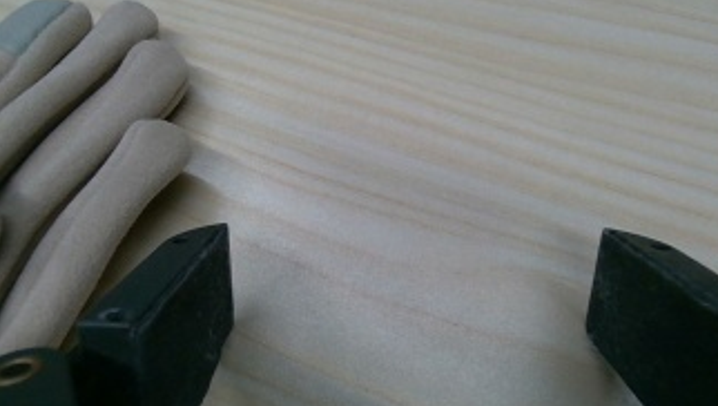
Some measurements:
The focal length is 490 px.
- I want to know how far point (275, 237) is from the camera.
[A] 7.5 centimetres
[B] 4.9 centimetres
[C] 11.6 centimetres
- C
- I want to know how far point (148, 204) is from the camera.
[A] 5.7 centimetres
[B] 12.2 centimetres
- B
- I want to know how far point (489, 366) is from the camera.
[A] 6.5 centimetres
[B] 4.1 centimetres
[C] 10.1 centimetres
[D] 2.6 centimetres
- C
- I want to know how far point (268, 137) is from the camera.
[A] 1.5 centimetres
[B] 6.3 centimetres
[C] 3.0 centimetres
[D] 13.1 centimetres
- D
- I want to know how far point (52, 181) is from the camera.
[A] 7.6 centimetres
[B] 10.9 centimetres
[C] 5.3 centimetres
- B
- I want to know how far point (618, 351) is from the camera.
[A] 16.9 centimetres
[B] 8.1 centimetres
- B
